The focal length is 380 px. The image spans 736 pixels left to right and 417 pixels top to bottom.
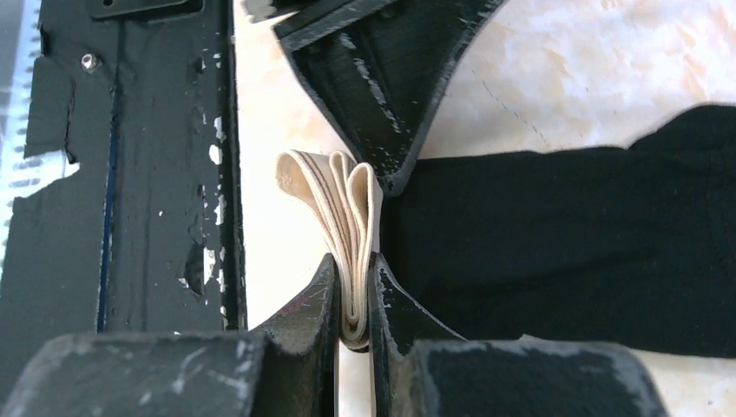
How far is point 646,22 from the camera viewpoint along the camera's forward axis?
20.5cm

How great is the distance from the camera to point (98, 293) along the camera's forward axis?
18.4 cm

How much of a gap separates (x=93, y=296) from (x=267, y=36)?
6.71 inches

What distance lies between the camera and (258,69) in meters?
0.22

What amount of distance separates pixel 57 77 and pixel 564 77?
292 millimetres

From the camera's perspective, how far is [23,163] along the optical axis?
207 mm

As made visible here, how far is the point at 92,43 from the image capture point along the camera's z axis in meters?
0.23

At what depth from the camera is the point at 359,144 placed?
162 millimetres

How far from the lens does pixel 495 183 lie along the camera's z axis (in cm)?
18.7

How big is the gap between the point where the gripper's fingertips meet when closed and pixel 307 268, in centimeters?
4.5

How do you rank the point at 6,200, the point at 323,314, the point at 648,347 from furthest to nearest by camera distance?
the point at 6,200 > the point at 648,347 > the point at 323,314

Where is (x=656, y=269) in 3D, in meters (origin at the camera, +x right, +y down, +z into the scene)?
(0.129, 0.026, 0.165)

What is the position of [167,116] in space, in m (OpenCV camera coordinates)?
(-0.115, -0.054, 0.213)

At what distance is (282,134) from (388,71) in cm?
8.6

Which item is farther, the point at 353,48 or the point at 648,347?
the point at 648,347

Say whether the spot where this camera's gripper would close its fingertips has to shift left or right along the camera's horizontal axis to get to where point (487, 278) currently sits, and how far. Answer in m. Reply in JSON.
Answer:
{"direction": "right", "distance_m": 0.059}

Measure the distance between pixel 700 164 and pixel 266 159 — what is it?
0.21 metres

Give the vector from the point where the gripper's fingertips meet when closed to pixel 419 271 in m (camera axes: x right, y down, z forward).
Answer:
(0.028, 0.008, 0.027)

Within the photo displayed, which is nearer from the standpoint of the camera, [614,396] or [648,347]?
[614,396]

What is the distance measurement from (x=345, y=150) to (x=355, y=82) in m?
0.06

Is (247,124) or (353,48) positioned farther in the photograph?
(247,124)

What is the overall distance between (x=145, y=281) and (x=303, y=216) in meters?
0.09

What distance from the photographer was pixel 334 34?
0.13 meters

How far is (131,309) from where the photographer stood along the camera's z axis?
0.604ft

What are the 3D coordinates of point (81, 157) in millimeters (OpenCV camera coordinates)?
(-159, -30, 205)

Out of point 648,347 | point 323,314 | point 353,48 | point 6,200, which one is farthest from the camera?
point 6,200

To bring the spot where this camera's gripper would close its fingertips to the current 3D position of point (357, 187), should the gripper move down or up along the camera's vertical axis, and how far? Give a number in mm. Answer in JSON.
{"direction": "up", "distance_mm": 29}
